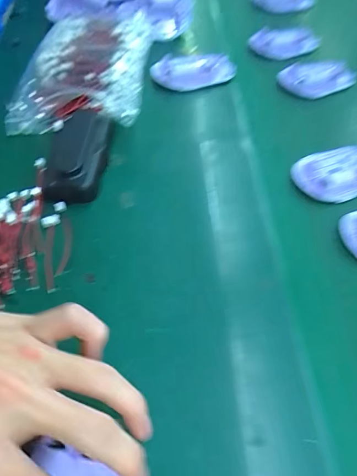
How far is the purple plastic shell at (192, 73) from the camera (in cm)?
41.9
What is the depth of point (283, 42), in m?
0.455
